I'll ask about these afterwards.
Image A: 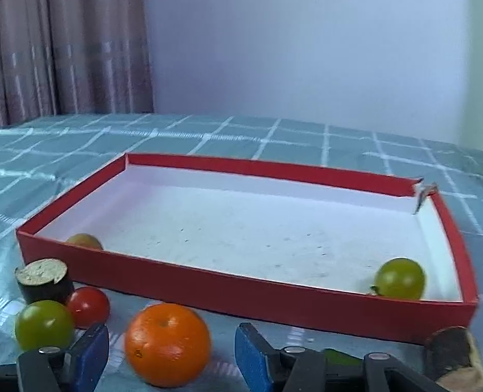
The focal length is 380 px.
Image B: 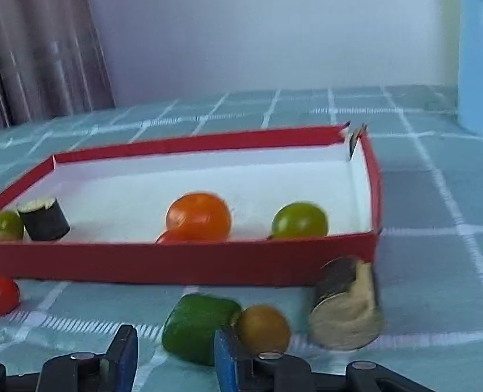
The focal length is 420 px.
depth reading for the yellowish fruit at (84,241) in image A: 0.246 m
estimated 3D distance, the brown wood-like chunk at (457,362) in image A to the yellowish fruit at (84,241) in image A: 0.238 m
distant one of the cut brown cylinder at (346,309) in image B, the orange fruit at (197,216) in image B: the orange fruit
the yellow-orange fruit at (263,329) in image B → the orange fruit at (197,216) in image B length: 0.109 m
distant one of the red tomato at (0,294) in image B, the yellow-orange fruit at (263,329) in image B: the red tomato
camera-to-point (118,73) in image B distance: 1.463 m
